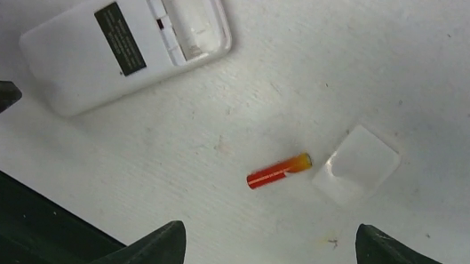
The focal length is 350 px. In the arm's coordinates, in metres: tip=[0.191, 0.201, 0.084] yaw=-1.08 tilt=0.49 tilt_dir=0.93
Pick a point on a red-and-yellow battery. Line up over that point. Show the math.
Red-and-yellow battery: at (298, 164)
Where the gripper would land: (298, 167)
Offset right in the image ≈ 0.000 m
Offset up in the image ≈ 0.002 m
Image right, in the arm's axes = (cos(yaw), sin(yaw)) = (cos(-1.08), sin(-1.08)) = (0.471, -0.882)
Image up, in the arm's axes = (-sin(yaw), cos(yaw)) = (0.882, 0.471)
Move = offset right × image right + offset up × image up = 0.000 × (0.471, -0.882) + 0.002 × (0.882, 0.471) = (0.002, 0.001) m
New position = tip + move = (0.191, 0.201) + (0.002, 0.001) = (0.193, 0.202) m
Distance to move = √(0.002² + 0.001²) = 0.002 m
Lined up before moving (within 0.02 m)? 0.002 < 0.02, so yes
